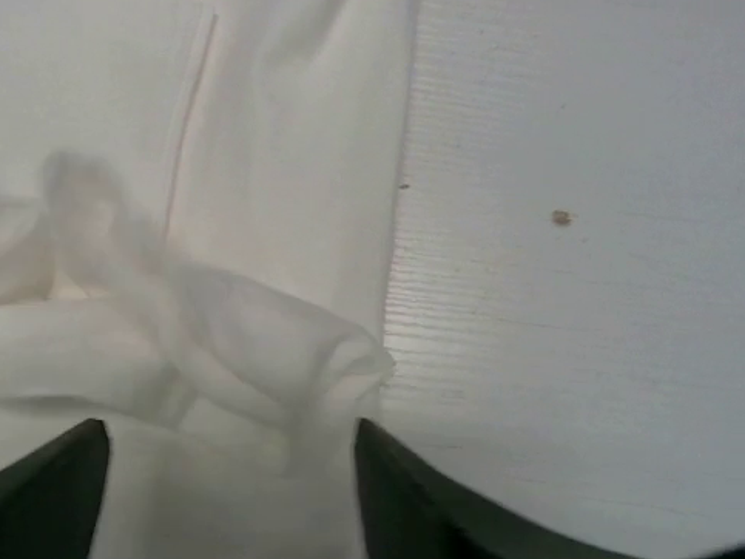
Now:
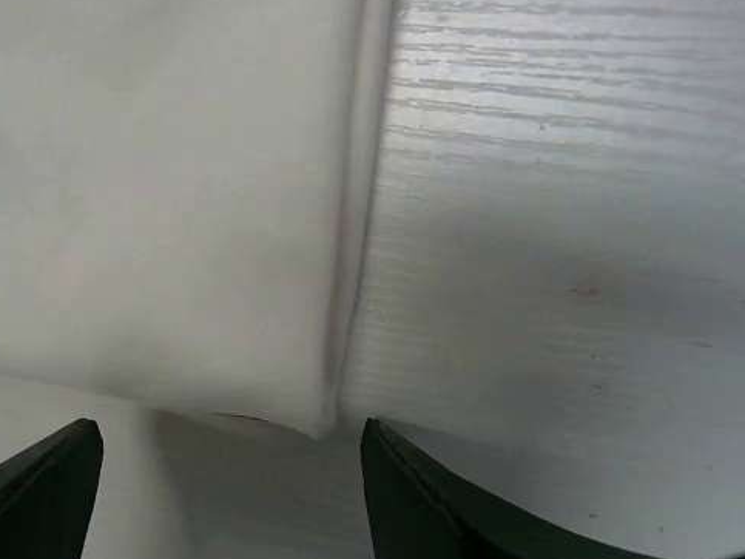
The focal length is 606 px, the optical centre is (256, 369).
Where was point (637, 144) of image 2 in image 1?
out of view
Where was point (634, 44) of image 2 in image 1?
out of view
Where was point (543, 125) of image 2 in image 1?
out of view
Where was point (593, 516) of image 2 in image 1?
out of view
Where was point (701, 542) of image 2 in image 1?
out of view
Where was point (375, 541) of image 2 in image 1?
on the gripper
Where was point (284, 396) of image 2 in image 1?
out of view
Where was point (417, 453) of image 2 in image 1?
on the gripper
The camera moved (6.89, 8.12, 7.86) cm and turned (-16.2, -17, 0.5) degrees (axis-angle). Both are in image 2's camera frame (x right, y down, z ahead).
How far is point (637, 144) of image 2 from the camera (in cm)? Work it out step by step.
In image 1: out of view, so can't triangulate
Depth by eye ~ 11.5 cm
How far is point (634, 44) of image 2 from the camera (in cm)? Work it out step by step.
In image 1: out of view, so can't triangulate
Depth by eye ~ 11.1 cm
